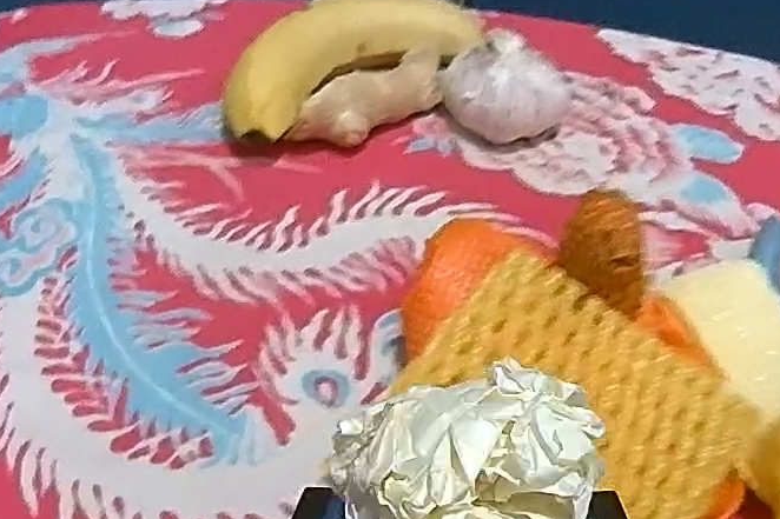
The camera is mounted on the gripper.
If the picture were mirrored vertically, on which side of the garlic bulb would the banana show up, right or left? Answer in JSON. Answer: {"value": "left"}
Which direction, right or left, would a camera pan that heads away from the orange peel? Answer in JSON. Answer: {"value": "left"}
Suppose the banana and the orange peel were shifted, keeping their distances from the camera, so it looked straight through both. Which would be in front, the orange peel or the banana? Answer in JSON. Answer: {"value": "the orange peel"}
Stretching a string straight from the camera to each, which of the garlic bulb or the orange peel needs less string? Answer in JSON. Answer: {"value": "the orange peel"}
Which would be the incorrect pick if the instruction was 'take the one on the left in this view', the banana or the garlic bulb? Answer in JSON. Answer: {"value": "the garlic bulb"}
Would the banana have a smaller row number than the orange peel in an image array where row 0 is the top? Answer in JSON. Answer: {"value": "yes"}
